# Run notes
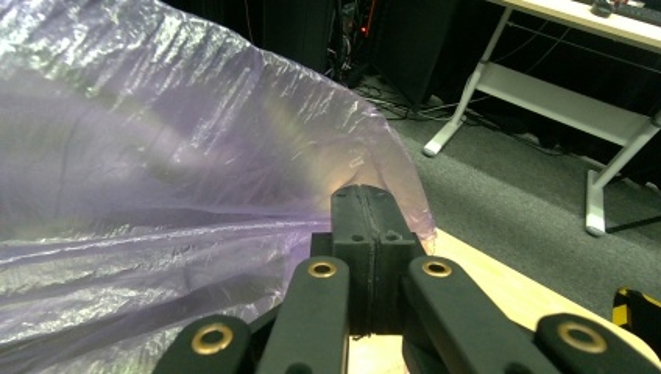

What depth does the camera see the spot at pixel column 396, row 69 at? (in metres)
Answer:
Its depth is about 1.79 m.
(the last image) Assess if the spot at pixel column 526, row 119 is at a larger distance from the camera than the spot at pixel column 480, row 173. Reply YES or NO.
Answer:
YES
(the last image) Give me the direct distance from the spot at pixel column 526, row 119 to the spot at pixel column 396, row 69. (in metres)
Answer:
About 0.77 m, straight-line.
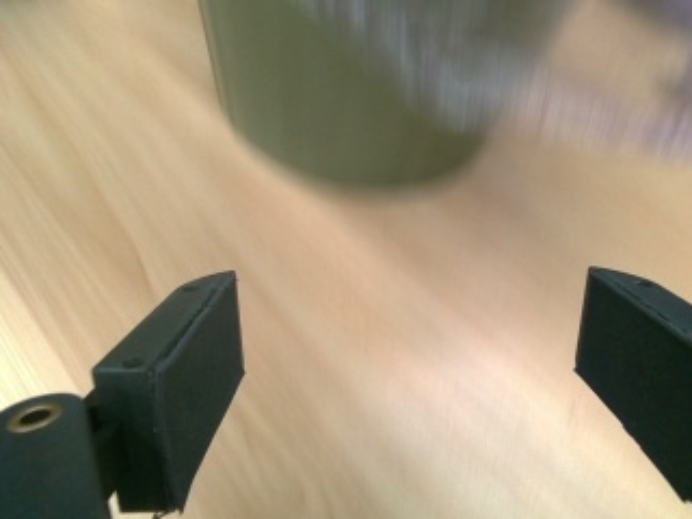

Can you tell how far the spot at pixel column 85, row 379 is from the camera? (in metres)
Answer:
About 0.17 m.
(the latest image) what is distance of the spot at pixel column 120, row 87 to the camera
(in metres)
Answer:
I'd estimate 0.26 m.
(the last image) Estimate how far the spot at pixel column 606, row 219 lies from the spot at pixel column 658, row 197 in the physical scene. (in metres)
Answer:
About 0.05 m apart.
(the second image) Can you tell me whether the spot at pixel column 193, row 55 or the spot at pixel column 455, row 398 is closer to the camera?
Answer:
The nearer one is the spot at pixel column 455, row 398.
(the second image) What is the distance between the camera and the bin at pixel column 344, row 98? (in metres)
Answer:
It's roughly 0.20 m from the lens.
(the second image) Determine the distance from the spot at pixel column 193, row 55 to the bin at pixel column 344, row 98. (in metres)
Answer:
approx 0.14 m
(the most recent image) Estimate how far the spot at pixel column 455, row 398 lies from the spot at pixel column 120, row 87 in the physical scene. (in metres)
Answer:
I'd say 0.24 m.
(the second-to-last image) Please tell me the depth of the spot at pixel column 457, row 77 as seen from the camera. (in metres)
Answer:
I'd estimate 1.75 m.
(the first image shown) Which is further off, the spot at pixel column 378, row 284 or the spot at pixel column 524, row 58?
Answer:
It would be the spot at pixel column 524, row 58.
